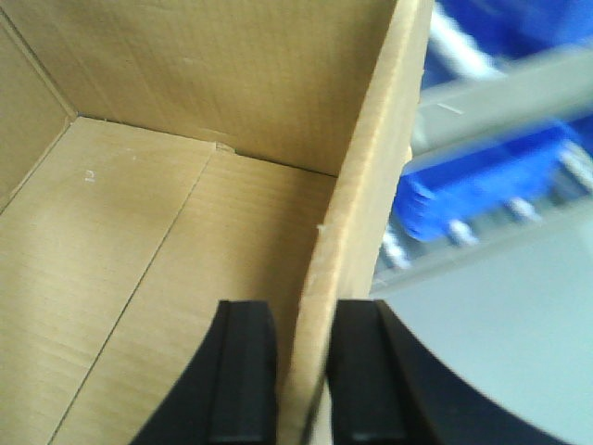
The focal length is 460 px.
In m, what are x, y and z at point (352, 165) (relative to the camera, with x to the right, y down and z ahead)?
(0.015, -0.011, 0.120)

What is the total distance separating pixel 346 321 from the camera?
3.92 inches

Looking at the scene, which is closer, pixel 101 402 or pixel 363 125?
pixel 363 125

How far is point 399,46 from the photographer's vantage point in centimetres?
14.2

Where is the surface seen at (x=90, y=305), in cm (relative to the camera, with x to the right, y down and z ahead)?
(-13.8, 6.6, 30.9)

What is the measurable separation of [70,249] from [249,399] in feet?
0.982

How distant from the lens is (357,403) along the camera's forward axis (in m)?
0.077

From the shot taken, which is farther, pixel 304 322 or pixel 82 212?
pixel 82 212

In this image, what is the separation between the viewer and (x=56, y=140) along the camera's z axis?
0.391 meters

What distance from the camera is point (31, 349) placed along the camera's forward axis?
0.298m

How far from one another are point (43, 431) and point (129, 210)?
15.1 centimetres

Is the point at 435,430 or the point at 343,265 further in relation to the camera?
the point at 343,265

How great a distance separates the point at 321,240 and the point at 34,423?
0.855 feet

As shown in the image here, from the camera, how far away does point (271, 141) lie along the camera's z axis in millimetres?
336

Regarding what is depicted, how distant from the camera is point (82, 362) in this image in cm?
29.0

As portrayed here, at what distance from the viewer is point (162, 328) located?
29.5 centimetres

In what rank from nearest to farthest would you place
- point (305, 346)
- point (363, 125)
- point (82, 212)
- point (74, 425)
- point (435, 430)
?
point (435, 430), point (305, 346), point (363, 125), point (74, 425), point (82, 212)

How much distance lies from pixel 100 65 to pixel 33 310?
17.5 centimetres

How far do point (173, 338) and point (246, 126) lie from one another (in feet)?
0.502

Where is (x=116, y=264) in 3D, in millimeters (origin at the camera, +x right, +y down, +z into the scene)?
(-126, 40, 324)

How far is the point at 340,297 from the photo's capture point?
0.109 metres

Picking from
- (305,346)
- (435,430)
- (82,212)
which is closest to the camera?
(435,430)

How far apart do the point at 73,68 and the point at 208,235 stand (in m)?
0.162
